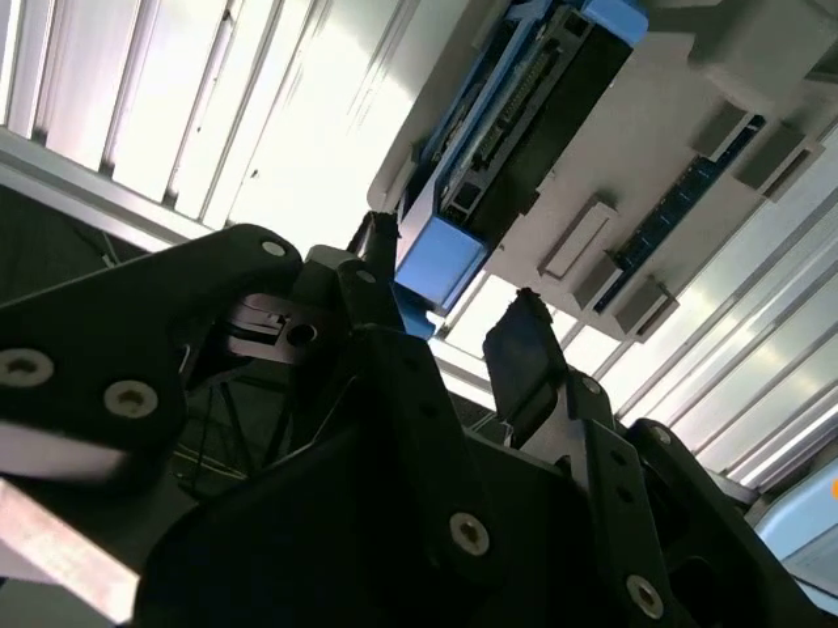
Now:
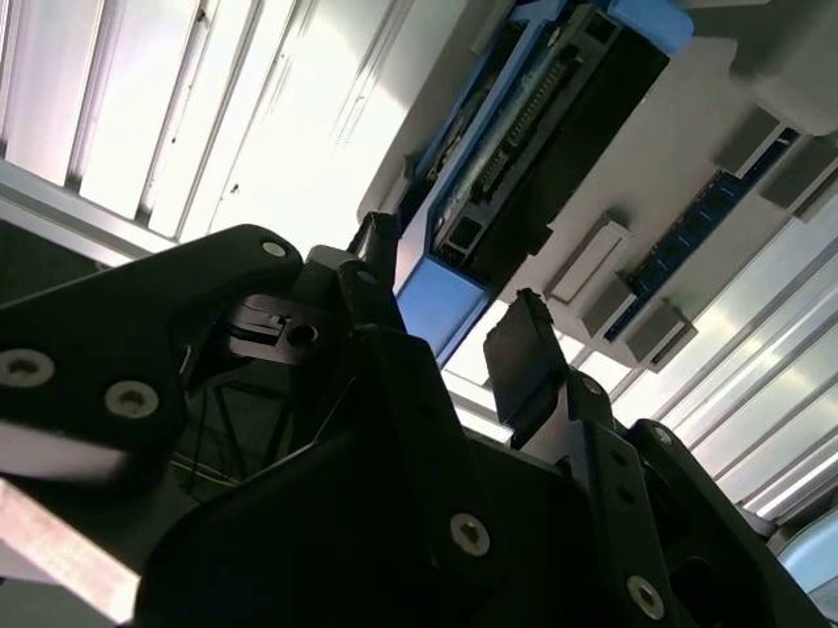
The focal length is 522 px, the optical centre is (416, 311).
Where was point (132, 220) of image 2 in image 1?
[160, 203]
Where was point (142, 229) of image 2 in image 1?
[168, 211]
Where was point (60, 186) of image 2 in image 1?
[95, 171]
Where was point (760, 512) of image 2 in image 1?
[743, 481]
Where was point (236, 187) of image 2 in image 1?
[256, 172]
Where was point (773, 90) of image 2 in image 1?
[721, 77]
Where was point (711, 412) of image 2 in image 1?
[695, 384]
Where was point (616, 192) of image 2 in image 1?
[603, 175]
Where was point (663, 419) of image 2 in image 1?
[650, 392]
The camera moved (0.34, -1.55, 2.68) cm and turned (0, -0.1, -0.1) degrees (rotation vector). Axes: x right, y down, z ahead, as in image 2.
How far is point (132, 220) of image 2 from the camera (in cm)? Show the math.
Same point in image 1: (160, 203)
Lens distortion: small
Corrected for the turn = (160, 203) rotated by (0, 0.1, 0.1) degrees = (161, 203)
Disparity in x = 161 - 132 = 29 px
Pixels from centre = 161 - 416 = -255 px
Depth = (focal length * move right - pixels from centre * move ahead) / disparity = (522 * 0.34 - (-255) * 2.68) / 29 = (177.48 - (-683.4)) / 29 = 860.88 / 29 = 29.7 cm
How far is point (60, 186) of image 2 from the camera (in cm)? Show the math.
Same point in image 1: (95, 171)
Lens distortion: small
Corrected for the turn = (95, 171) rotated by (0, 0.1, 0.1) degrees = (96, 171)
Disparity in x = 96 - 60 = 36 px
Pixels from centre = 96 - 416 = -320 px
Depth = (focal length * move right - pixels from centre * move ahead) / disparity = (522 * 0.34 - (-320) * 2.68) / 36 = (177.48 - (-857.6)) / 36 = 1035.08 / 36 = 28.8 cm
